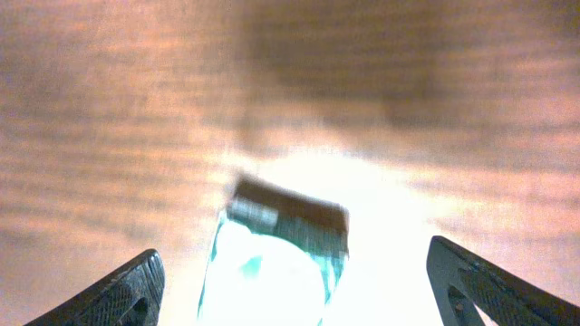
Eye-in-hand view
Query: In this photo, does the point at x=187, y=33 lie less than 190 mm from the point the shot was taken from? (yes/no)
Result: Yes
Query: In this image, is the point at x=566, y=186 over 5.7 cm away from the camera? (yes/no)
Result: Yes
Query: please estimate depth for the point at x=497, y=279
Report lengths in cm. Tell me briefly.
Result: The distance between the lens and the point at x=497, y=279 is 6.4 cm.
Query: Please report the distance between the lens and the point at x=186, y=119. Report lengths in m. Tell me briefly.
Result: In camera coordinates, the point at x=186, y=119 has a depth of 0.151 m.
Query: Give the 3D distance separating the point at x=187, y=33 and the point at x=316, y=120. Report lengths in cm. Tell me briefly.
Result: The real-world distance between the point at x=187, y=33 and the point at x=316, y=120 is approximately 7.7 cm.
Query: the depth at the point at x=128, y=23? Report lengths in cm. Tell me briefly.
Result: The camera is separated from the point at x=128, y=23 by 14.6 cm.
